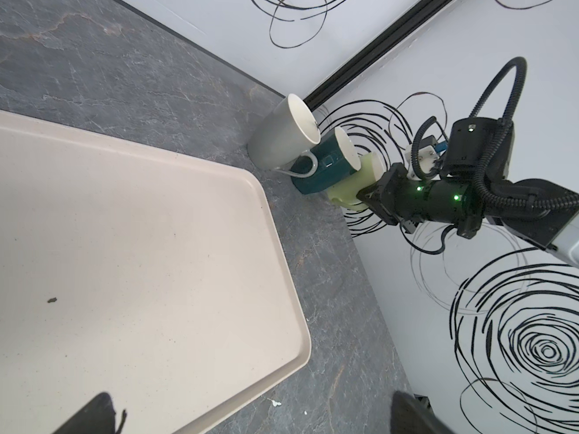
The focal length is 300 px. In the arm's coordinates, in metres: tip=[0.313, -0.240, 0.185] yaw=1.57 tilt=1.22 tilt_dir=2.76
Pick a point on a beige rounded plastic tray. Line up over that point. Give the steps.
Beige rounded plastic tray: at (9, 211)
Where the gripper would land: (68, 426)
Offset right in the image ≈ -0.081 m
Offset up in the image ≈ 0.125 m
Image right, in the arm's axes = (cos(yaw), sin(yaw)) = (cos(1.57), sin(1.57)) = (0.001, 1.000)
Image up, in the arm's axes = (-sin(yaw), cos(yaw)) = (-1.000, 0.001)
Move = offset right × image right + offset up × image up = -0.081 × (0.001, 1.000) + 0.125 × (-1.000, 0.001) = (-0.125, -0.081) m
New position = tip + move = (0.313, -0.240) + (-0.125, -0.081) = (0.188, -0.321) m
Length of the move = √((-0.125)² + (-0.081)²) = 0.149 m
Already lined up (within 0.02 m)? 0.149 ≥ 0.02, so no
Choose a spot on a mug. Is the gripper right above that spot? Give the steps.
Mug: at (285, 138)
Where the gripper would land: (68, 426)
Offset right in the image ≈ 0.164 m
Offset up in the image ≈ 0.347 m
Image right, in the arm's axes = (cos(yaw), sin(yaw)) = (cos(1.57), sin(1.57)) = (0.001, 1.000)
Image up, in the arm's axes = (-sin(yaw), cos(yaw)) = (-1.000, 0.001)
Move = offset right × image right + offset up × image up = 0.164 × (0.001, 1.000) + 0.347 × (-1.000, 0.001) = (-0.347, 0.164) m
New position = tip + move = (0.313, -0.240) + (-0.347, 0.164) = (-0.034, -0.076) m
Length of the move = √((-0.347)² + 0.164²) = 0.384 m
Lined up (within 0.02 m)? 0.384 ≥ 0.02, so no
